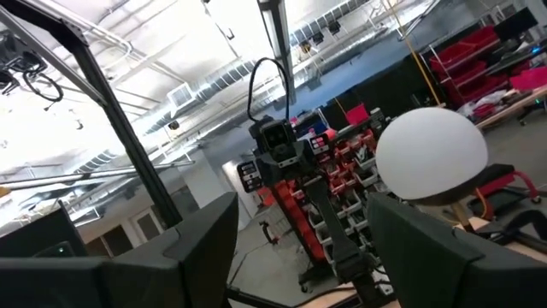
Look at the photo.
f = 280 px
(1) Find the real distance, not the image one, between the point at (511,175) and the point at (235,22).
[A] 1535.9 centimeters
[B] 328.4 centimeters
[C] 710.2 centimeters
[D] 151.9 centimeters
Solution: B
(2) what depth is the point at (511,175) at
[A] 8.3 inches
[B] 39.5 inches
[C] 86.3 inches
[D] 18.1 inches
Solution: C
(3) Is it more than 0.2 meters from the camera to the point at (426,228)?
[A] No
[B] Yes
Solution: A
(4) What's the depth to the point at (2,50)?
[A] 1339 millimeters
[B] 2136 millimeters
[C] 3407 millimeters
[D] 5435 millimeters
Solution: B
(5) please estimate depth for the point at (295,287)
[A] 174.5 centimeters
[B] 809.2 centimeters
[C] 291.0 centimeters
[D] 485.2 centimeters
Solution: C
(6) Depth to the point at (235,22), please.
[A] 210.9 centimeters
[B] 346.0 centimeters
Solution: B
